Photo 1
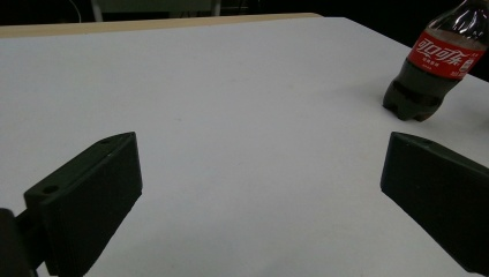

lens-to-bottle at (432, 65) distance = 27 centimetres
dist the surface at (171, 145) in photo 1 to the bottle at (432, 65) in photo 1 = 29 centimetres
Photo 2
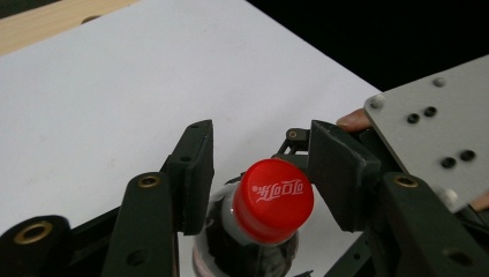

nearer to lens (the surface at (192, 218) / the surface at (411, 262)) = The surface at (411, 262)
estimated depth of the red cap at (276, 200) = 9 centimetres
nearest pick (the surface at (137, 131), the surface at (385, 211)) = The surface at (385, 211)
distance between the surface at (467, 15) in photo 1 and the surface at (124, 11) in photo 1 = 170 centimetres
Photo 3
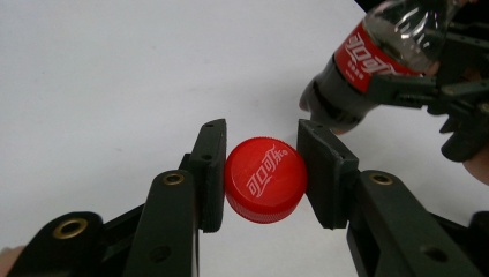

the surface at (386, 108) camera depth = 40 centimetres
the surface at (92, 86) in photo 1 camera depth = 27 centimetres
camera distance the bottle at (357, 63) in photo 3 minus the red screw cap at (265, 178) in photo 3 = 10 centimetres
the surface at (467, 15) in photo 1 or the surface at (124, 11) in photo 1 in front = The surface at (467, 15) in photo 1
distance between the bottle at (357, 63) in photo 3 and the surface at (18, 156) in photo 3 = 28 centimetres
